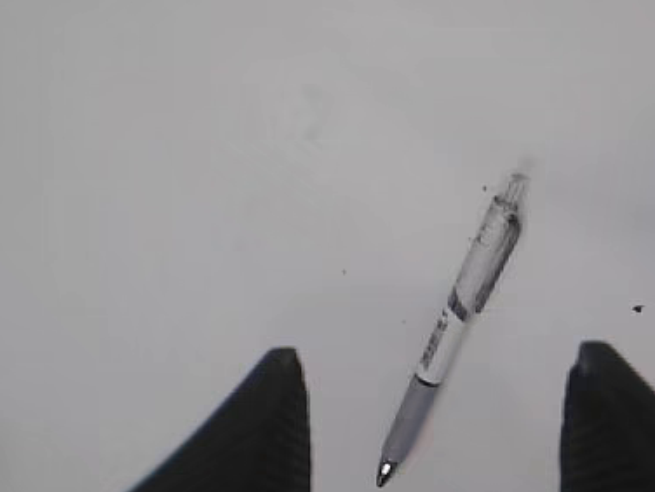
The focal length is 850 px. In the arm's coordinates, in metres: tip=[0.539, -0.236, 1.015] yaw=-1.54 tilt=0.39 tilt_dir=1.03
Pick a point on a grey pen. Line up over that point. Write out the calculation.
Grey pen: pixel (500, 227)
Going straight down, the gripper lands at: (607, 134)
Offset right in the image ≈ -0.039 m
Offset up in the image ≈ -0.037 m
Image right, in the arm's axes = (cos(yaw), sin(yaw)) = (cos(-1.54), sin(-1.54)) = (0.031, -1.000)
Image up, in the arm's axes = (-sin(yaw), cos(yaw)) = (1.000, 0.031)
Move = offset right × image right + offset up × image up = -0.039 × (0.031, -1.000) + (-0.037) × (1.000, 0.031) = (-0.038, 0.038) m
Target = tip + move = (0.539, -0.236) + (-0.038, 0.038) = (0.501, -0.198) m
Distance to move = √((-0.038)² + 0.038²) = 0.054 m
Already lined up (within 0.02 m)? 0.054 ≥ 0.02, so no
